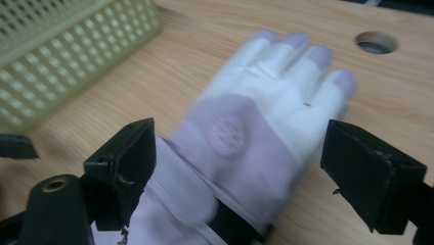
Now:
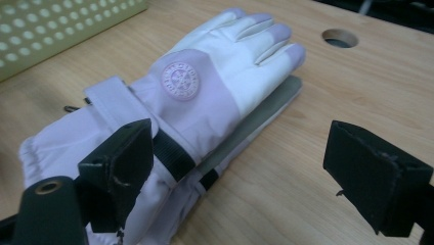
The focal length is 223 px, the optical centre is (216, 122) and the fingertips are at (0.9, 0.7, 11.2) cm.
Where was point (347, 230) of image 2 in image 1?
out of view
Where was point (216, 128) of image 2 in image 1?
[275, 187]
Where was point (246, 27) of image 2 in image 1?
[285, 57]
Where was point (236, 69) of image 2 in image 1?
[285, 113]
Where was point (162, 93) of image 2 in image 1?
[211, 153]
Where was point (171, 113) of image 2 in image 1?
[224, 176]
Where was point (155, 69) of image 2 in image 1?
[196, 120]
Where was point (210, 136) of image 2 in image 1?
[271, 199]
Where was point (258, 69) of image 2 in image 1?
[309, 110]
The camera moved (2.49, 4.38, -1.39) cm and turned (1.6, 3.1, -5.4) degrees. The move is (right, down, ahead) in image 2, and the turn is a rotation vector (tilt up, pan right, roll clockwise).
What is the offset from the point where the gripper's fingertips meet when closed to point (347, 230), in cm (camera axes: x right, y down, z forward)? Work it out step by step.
Same point in image 1: out of view, so can't triangulate
Depth by eye ≈ 16.6 cm
Right of the camera = (x - centre x) · depth / focal length = (347 - 216) · 16.6 / 223 = 9.8 cm
Down from the camera = (y - centre y) · depth / focal length = (230 - 122) · 16.6 / 223 = 8.0 cm
From the fingertips = (right, down, depth) - fingertips = (9.8, 8.0, 16.6) - (0.9, 0.7, 11.2) = (8.9, 7.3, 5.4) cm
Would the fingertips close on that exact spot? no
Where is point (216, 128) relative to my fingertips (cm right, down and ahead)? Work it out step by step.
Same point in image 1: (275, 187)
Lens distortion: small
With the camera's turn undone = (275, 187) rotated by (-1.6, -3.1, 5.4) degrees = (256, 198)
Parallax in y = 198 - 128 = 70 px
Pixels from centre = 198 - 122 = 76 px
Depth = (focal length · move down - pixels from centre · move ahead) / parallax = (223 · 4.38 - 76 · (-1.39)) / 70 = (976.74 - (-105.64)) / 70 = 1082.38 / 70 = 15.5 cm
Right of the camera = (x - centre x) · depth / focal length = (216 - 216) · 15.5 / 223 = 0.0 cm
Down from the camera = (y - centre y) · depth / focal length = (128 - 122) · 15.5 / 223 = 0.4 cm
From the fingertips = (right, down, depth) - fingertips = (0.0, 0.4, 15.5) - (0.9, 0.7, 11.2) = (-0.9, -0.3, 4.3) cm
Would the fingertips close on that exact spot? no
